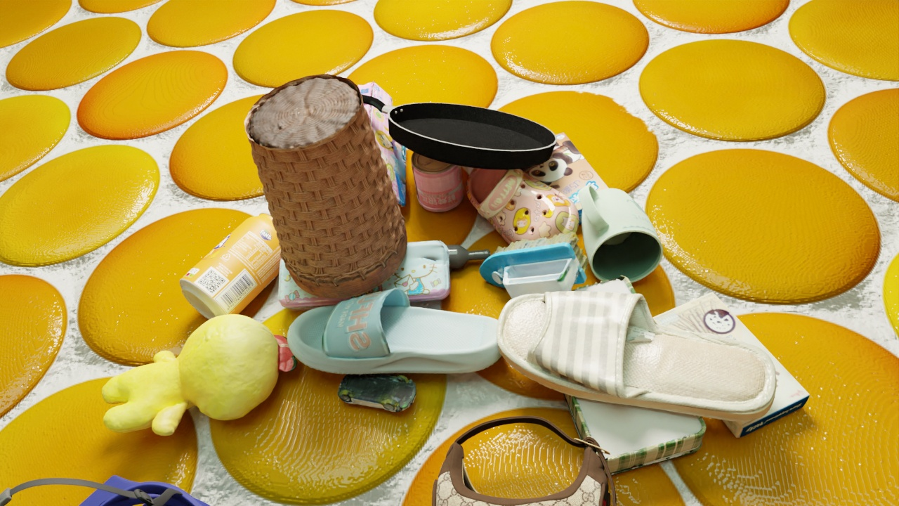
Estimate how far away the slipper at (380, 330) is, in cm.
72.1
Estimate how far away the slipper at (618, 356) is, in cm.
63.9
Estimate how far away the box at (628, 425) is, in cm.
68.1
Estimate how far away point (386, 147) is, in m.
0.90
